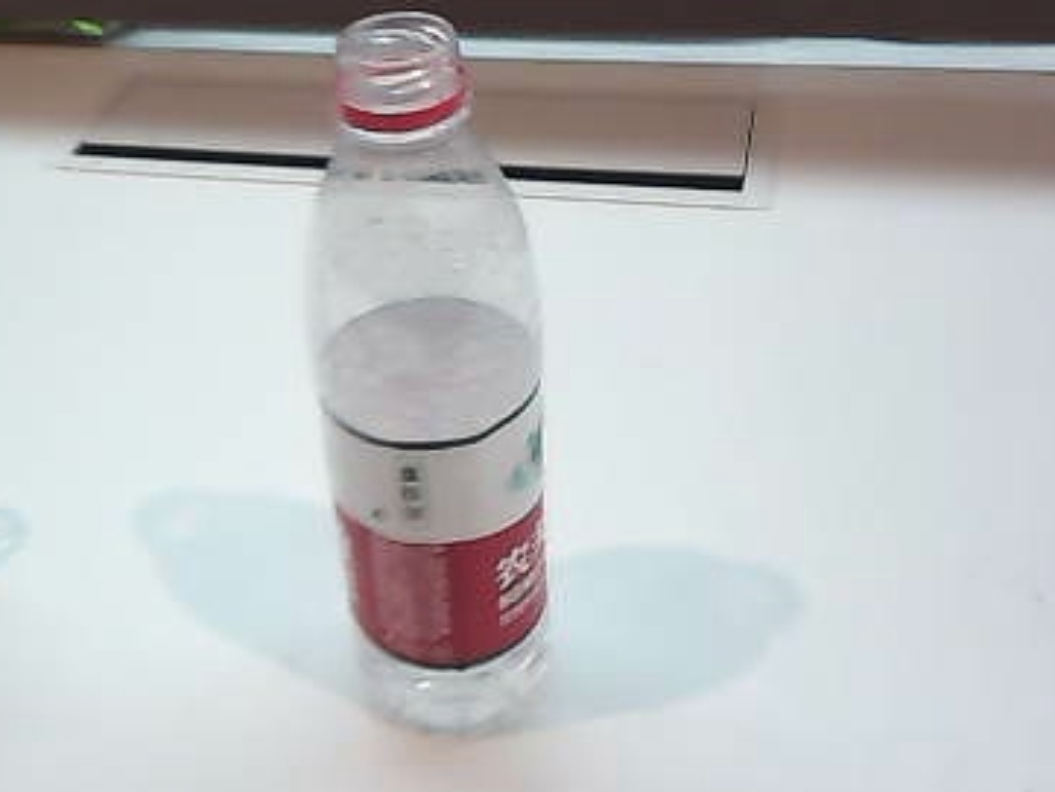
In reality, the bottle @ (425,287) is 5.8 centimeters wide.
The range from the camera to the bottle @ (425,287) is 32.1 centimeters.
